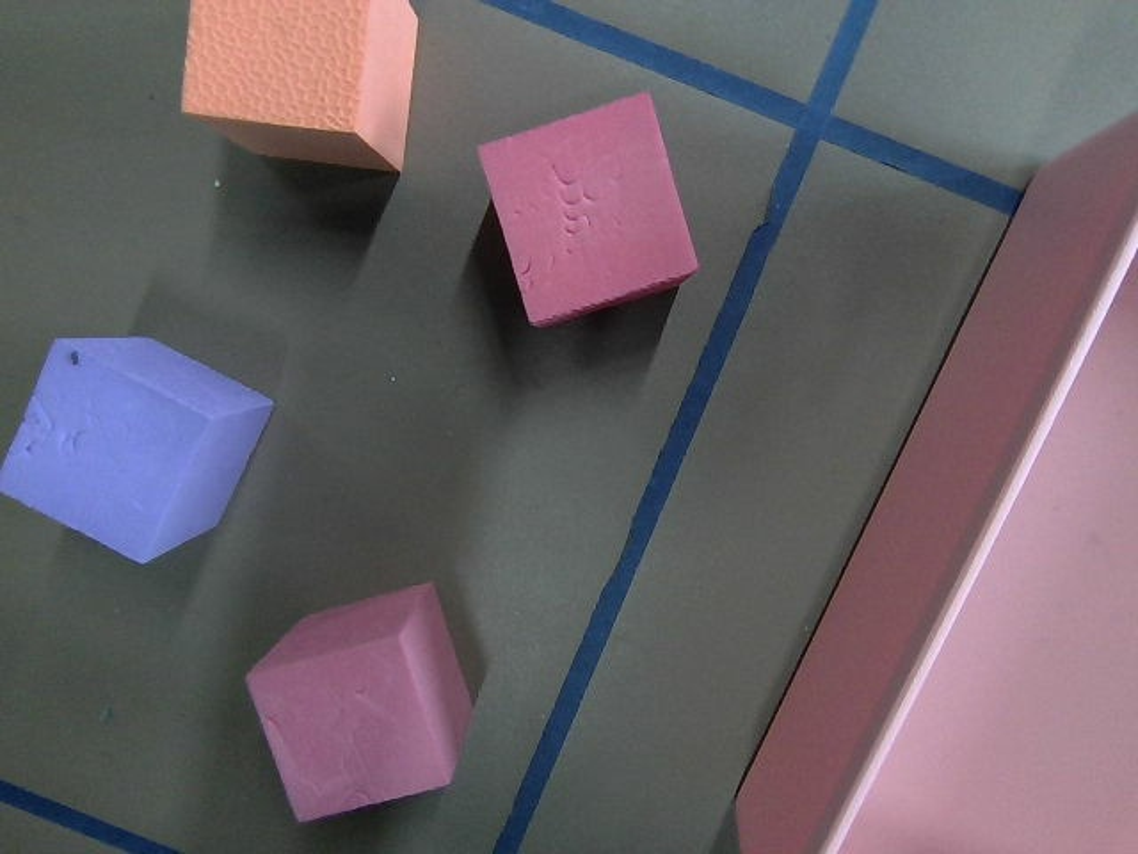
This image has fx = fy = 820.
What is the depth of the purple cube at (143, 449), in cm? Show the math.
Actual span ≈ 8.1 cm
Opposite edges: (32, 394), (232, 494)
Span in pixels = √((232 − 32)² + (494 − 394)²) = 224 px
Distance = focal length × actual span / span in pixels = 820 × 8.1 / 224 = 29.7 cm
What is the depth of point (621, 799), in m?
0.354
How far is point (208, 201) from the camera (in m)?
0.333
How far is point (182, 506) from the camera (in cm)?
29.7
